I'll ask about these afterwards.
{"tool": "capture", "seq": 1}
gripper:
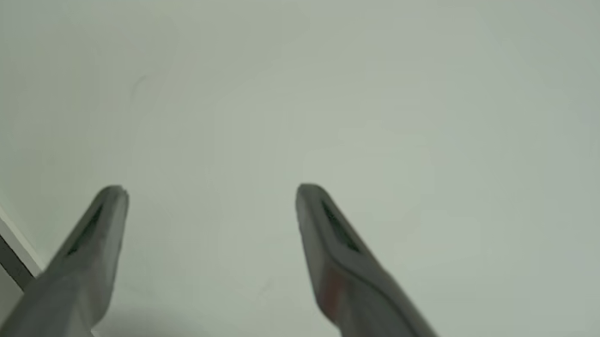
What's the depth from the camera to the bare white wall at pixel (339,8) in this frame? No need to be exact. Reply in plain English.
Depth: 53 cm.
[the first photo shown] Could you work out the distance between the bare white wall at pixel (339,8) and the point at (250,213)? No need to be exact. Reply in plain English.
That's roughly 33 cm.
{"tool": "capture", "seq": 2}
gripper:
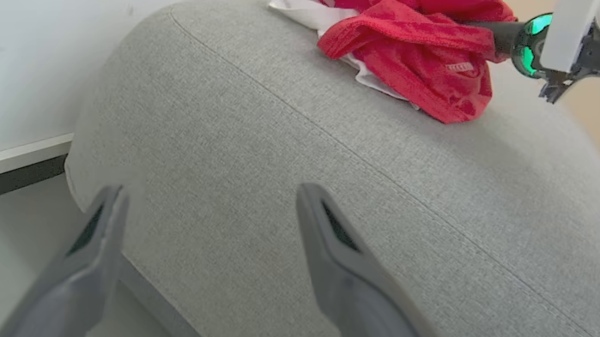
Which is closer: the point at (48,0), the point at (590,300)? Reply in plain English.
It looks like the point at (590,300) is nearer.
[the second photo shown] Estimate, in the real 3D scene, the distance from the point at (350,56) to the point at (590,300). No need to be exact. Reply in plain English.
They're about 24 cm apart.
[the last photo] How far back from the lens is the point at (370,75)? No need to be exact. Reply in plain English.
It's roughly 37 cm from the lens.
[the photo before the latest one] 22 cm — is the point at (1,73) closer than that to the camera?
No.
